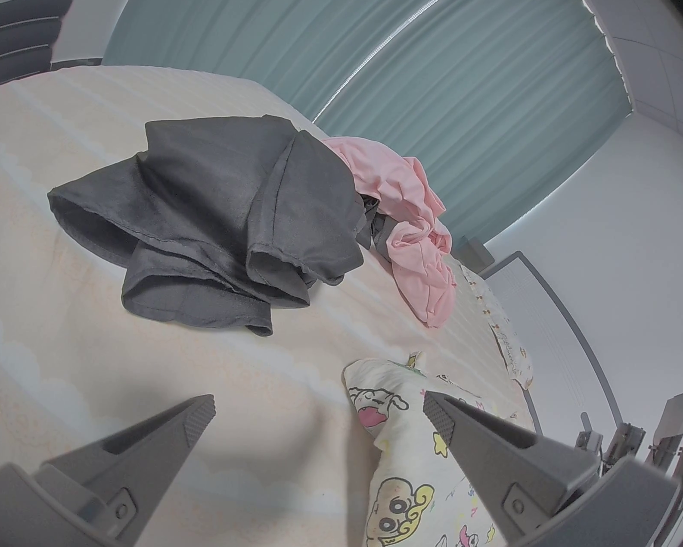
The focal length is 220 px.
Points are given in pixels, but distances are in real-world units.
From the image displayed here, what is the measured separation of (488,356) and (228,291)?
31.50 inches

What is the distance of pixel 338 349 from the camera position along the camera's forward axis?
0.600ft

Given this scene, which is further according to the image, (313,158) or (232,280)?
(313,158)

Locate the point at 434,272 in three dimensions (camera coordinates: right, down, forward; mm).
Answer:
(147, -2, 342)

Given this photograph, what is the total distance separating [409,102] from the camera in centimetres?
115.2

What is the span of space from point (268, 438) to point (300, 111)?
1536 millimetres

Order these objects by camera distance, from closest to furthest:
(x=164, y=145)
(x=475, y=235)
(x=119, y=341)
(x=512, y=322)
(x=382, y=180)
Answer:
(x=119, y=341), (x=164, y=145), (x=382, y=180), (x=512, y=322), (x=475, y=235)

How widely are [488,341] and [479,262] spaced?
1.051 meters

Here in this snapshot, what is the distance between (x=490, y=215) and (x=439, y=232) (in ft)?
5.566

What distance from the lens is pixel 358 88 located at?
1104 millimetres

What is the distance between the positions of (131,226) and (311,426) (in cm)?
15.4

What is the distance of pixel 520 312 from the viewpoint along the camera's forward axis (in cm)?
125.2

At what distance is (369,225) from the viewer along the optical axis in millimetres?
394

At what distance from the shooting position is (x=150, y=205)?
10.7 cm

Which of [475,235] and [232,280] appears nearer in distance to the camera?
[232,280]

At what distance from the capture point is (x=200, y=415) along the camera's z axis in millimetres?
68

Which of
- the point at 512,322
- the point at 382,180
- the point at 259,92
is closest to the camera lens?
the point at 382,180

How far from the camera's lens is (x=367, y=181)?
30.1 centimetres

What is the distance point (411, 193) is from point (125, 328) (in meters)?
0.391

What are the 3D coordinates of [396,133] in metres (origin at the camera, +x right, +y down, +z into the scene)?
(0.360, -0.884, 1.281)

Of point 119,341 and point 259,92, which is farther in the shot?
point 259,92

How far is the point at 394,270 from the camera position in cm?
38.4

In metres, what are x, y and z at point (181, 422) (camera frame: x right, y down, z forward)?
(-0.054, 0.051, 0.055)
